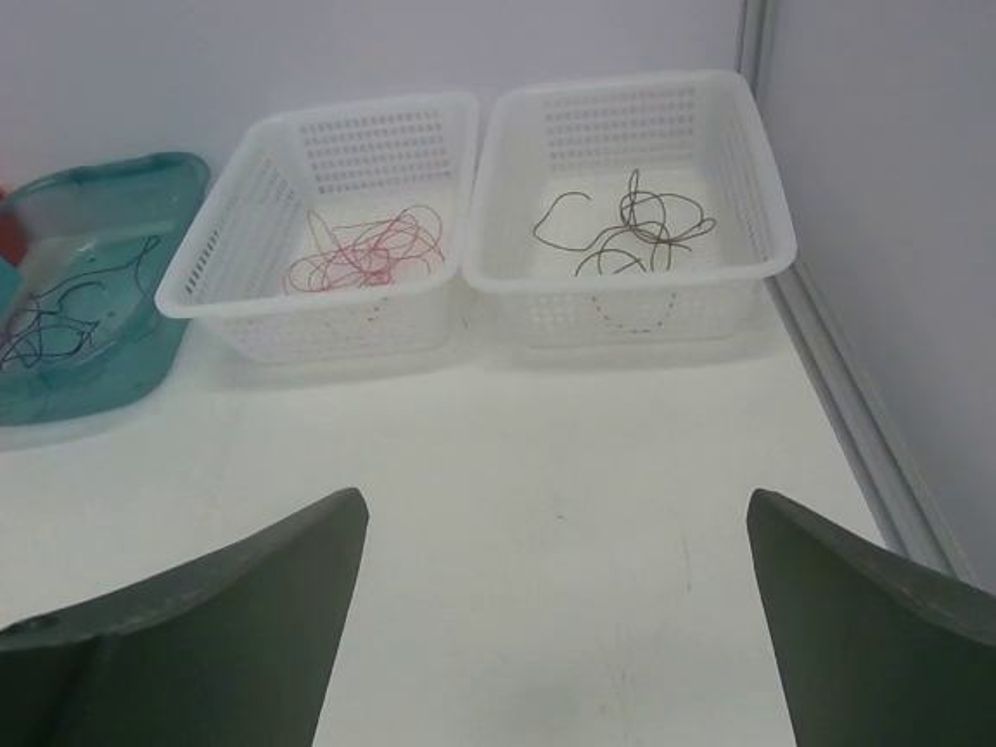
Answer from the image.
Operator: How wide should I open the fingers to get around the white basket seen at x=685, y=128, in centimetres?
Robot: 26.4
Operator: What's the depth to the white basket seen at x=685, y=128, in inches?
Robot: 29.9
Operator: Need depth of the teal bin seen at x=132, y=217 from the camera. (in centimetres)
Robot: 82.1
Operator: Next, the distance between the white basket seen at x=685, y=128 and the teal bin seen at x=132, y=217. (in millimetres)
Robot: 675
